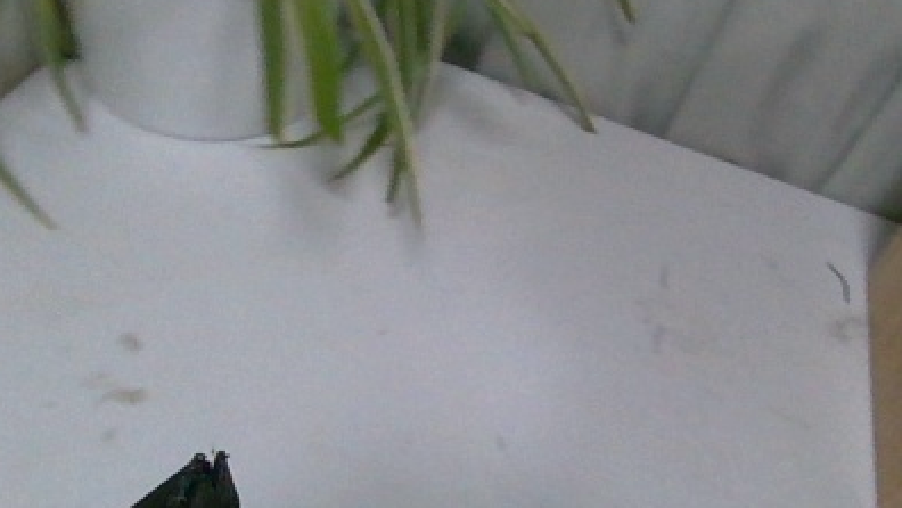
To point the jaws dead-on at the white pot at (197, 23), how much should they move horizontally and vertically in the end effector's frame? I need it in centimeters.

Left by 16.1 centimeters, down by 4.8 centimeters.

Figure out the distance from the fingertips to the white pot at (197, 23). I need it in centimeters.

Roughly 41.3 centimeters.

